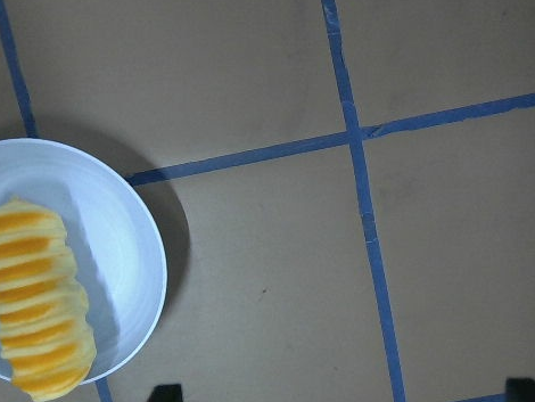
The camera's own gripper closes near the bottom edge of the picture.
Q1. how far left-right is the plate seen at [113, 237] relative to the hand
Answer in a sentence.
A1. Compared with the fingertips, the plate seen at [113, 237] sits off to the side by 164 millimetres left.

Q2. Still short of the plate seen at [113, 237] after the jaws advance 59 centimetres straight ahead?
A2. no

